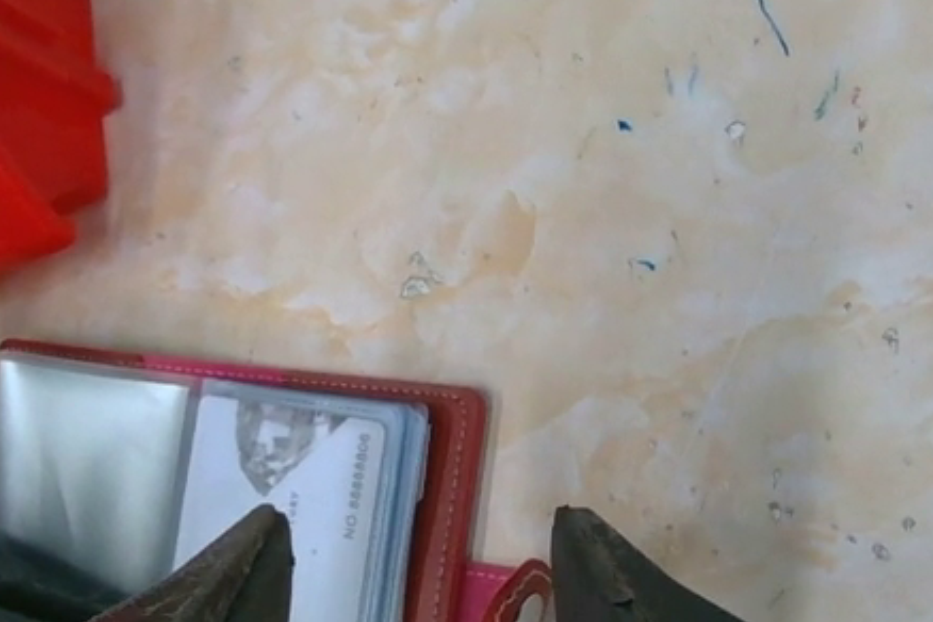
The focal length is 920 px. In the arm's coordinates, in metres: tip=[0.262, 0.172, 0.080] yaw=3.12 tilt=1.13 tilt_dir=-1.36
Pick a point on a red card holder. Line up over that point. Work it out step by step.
Red card holder: pixel (478, 603)
Where the gripper would land: (563, 542)
Gap right in the picture ~ -0.020 m
Gap up in the picture ~ -0.013 m
Picture right, in the arm's axes = (cos(yaw), sin(yaw)) = (cos(3.12), sin(3.12)) = (-1.000, 0.022)
Picture up, in the arm's axes = (-sin(yaw), cos(yaw)) = (-0.022, -1.000)
Move = gap right * picture right + gap up * picture up = -0.020 * (-1.000, 0.022) + (-0.013) * (-0.022, -1.000) = (0.020, 0.013) m
New position = tip + move = (0.262, 0.172) + (0.020, 0.013) = (0.282, 0.185) m
Distance to move = sqrt(0.020**2 + 0.013**2) = 0.024 m
Lined up before the move (within 0.02 m)? 0.024 >= 0.02, so no
